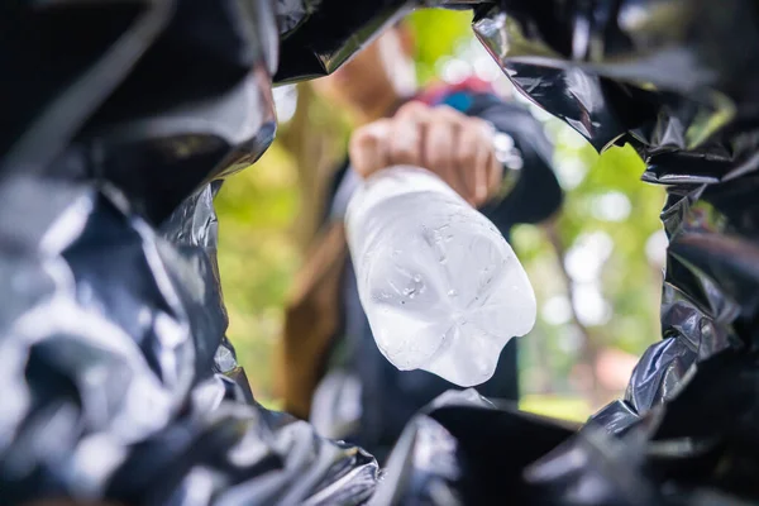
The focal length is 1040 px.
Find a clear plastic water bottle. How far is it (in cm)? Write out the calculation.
Location: (434, 277)
Edges: (373, 176), (492, 373)
Size in the image = √((492 − 373)² + (373 − 176)²) = 230 px
Physical size ≈ 9.0 cm
Distance = focal length × physical size ÷ size in the image = 1040 × 9.0 ÷ 230 = 40.7 cm
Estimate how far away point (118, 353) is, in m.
0.299
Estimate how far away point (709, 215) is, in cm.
31.8
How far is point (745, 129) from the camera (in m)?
0.308
